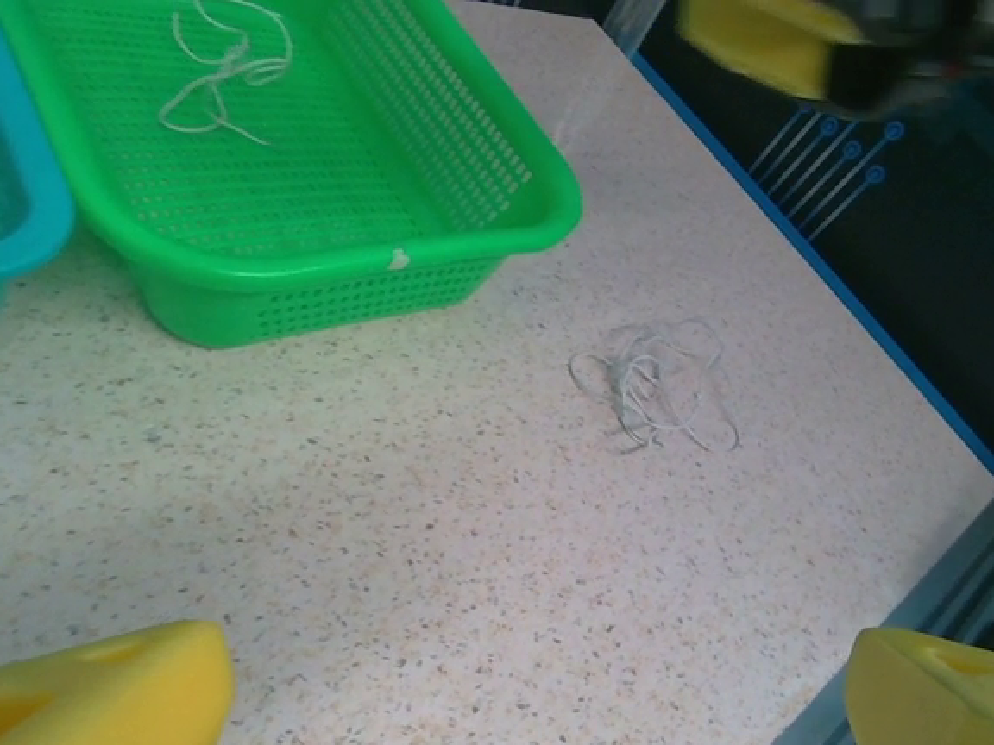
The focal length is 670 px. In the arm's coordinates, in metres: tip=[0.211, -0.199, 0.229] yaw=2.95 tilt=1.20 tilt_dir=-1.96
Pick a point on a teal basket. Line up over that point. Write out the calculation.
Teal basket: at (23, 202)
Going straight down, the gripper lands: below the picture
Offset right in the picture ≈ -0.144 m
Offset up in the picture ≈ 0.169 m
Picture right, in the arm's axes = (cos(yaw), sin(yaw)) = (cos(2.95), sin(2.95)) = (-0.982, 0.190)
Picture up, in the arm's axes = (-sin(yaw), cos(yaw)) = (-0.190, -0.982)
Move = offset right * picture right + offset up * picture up = -0.144 * (-0.982, 0.190) + 0.169 * (-0.190, -0.982) = (0.109, -0.193) m
Target = tip + move = (0.211, -0.199) + (0.109, -0.193) = (0.320, -0.392) m
Length of the move = sqrt(0.109^2 + (-0.193)^2) = 0.222 m
Lined up before moving (within 0.02 m)? 0.222 >= 0.02, so no
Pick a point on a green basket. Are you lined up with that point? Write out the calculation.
Green basket: at (408, 171)
Going straight down, the gripper lands: below the picture
Offset right in the picture ≈ -0.009 m
Offset up in the picture ≈ 0.403 m
Picture right, in the arm's axes = (cos(yaw), sin(yaw)) = (cos(2.95), sin(2.95)) = (-0.982, 0.190)
Picture up, in the arm's axes = (-sin(yaw), cos(yaw)) = (-0.190, -0.982)
Move = offset right * picture right + offset up * picture up = -0.009 * (-0.982, 0.190) + 0.403 * (-0.190, -0.982) = (-0.068, -0.397) m
Target = tip + move = (0.211, -0.199) + (-0.068, -0.397) = (0.143, -0.596) m
Length of the move = sqrt((-0.068)^2 + (-0.397)^2) = 0.403 m
Lined up (within 0.02 m)? 0.403 >= 0.02, so no
